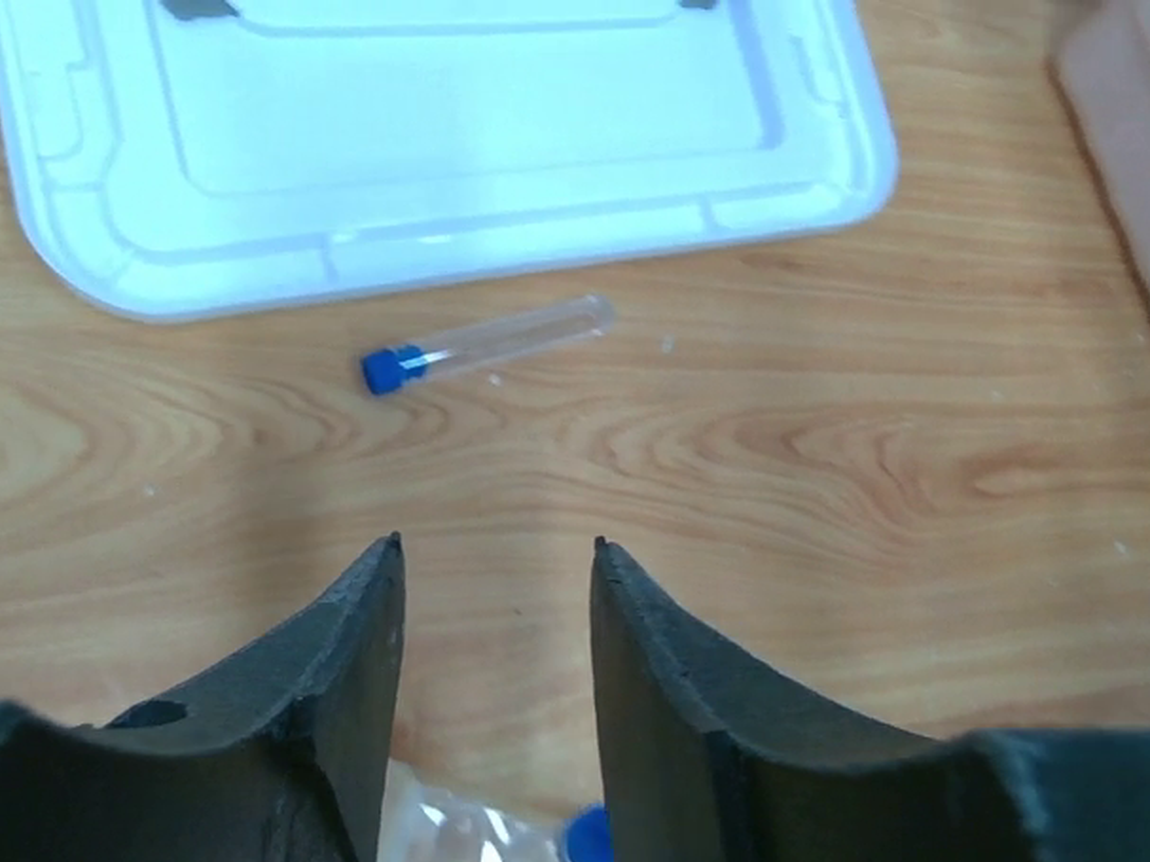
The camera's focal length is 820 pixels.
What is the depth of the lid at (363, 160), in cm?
27.2
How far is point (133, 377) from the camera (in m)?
0.228
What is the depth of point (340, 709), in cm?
8.0
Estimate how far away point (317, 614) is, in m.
0.106
